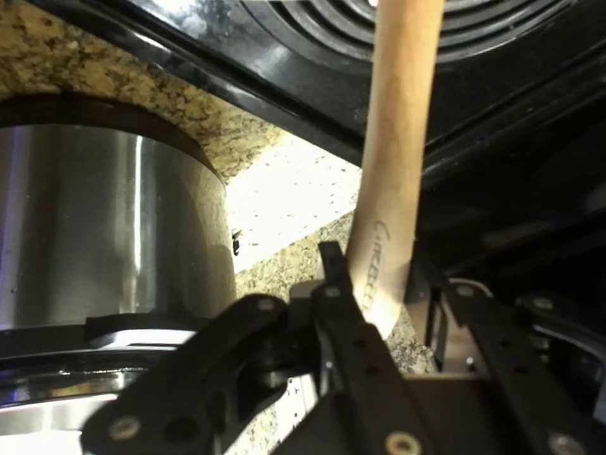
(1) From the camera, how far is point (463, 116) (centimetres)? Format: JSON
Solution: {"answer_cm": 34.0}
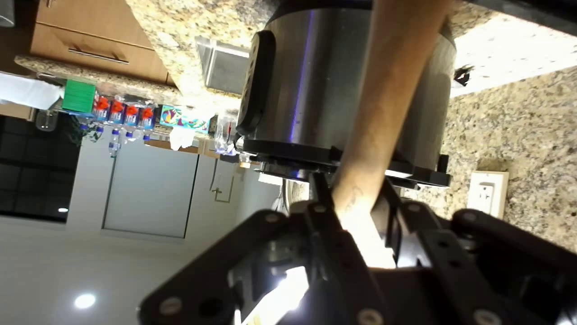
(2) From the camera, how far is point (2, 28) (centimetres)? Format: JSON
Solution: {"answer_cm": 211.5}
